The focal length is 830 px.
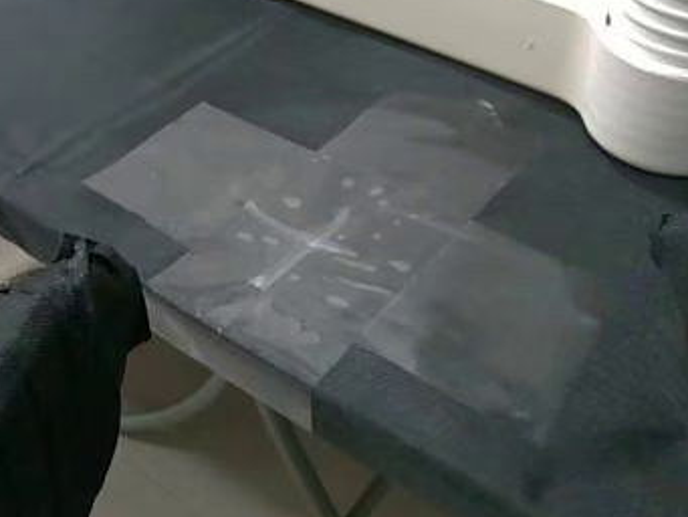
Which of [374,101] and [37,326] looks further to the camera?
[374,101]

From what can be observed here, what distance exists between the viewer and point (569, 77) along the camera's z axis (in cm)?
28.4

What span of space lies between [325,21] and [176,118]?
0.09 m

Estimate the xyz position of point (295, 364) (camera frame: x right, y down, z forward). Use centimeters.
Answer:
(-1.3, 2.8, 22.4)

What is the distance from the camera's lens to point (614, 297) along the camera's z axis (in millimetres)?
230

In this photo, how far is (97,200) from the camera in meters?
0.27

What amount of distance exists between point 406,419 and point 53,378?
5.51 inches

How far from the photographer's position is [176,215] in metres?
0.26

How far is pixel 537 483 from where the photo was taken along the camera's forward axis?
0.20 metres

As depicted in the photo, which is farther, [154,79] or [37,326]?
[154,79]

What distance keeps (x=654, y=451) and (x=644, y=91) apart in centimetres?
10.9

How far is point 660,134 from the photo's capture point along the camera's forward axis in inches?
9.91

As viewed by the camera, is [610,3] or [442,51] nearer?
[610,3]

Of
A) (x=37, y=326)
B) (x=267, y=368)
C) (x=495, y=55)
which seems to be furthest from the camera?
(x=495, y=55)

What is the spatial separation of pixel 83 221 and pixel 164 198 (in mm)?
26

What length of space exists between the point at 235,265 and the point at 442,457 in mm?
85

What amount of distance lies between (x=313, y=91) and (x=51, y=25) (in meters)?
0.12

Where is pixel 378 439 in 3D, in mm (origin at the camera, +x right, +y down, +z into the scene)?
(9, 45, 213)

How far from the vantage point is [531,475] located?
0.20 m

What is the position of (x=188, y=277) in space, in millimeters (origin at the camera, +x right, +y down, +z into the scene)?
(-46, 6, 246)

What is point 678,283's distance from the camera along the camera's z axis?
101 mm

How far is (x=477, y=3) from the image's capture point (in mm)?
291

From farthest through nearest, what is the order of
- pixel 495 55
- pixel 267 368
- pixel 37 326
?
1. pixel 495 55
2. pixel 267 368
3. pixel 37 326
